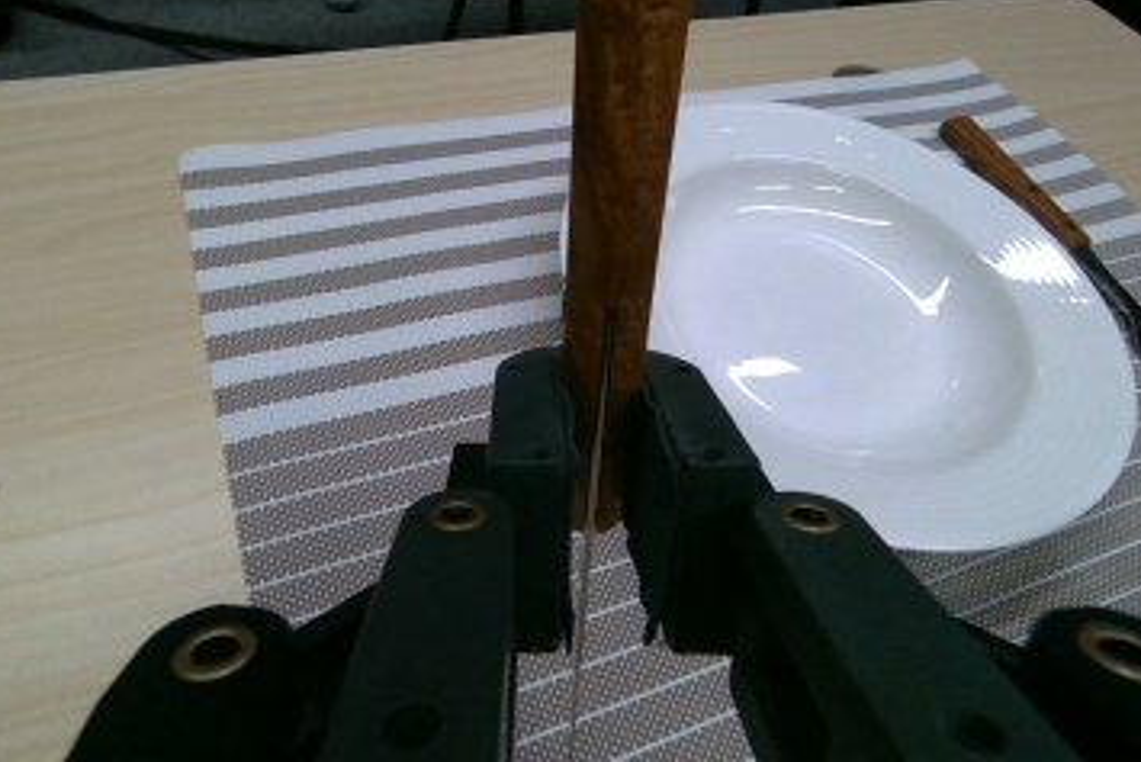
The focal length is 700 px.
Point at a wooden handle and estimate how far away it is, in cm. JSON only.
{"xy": [965, 136], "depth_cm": 36.2}
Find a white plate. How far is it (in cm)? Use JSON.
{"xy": [888, 319], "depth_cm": 28.3}
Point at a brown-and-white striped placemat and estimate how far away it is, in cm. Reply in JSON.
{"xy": [374, 233], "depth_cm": 28.7}
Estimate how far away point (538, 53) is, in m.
0.376
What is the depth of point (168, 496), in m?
0.215
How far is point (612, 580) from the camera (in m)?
0.216
